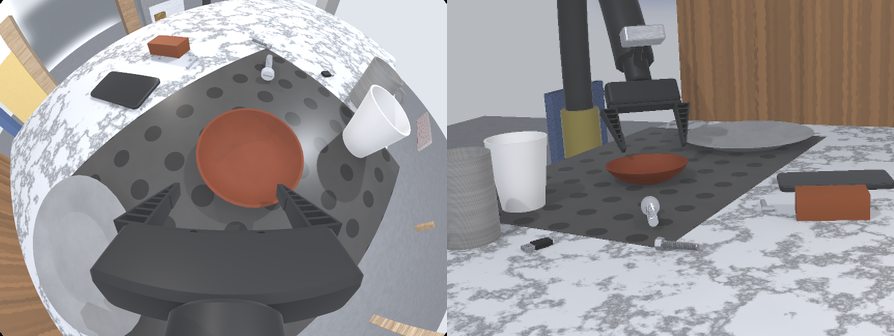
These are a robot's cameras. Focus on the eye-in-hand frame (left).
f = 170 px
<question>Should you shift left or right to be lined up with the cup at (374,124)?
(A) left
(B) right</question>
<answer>B</answer>
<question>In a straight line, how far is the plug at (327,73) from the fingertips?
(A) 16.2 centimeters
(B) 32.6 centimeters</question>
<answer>B</answer>
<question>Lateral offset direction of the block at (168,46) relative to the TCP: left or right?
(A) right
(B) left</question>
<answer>B</answer>
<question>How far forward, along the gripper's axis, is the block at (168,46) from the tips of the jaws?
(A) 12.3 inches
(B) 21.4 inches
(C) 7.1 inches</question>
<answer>C</answer>
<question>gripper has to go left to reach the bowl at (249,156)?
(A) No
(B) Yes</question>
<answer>A</answer>
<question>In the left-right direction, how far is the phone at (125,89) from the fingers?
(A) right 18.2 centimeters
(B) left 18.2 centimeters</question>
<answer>B</answer>
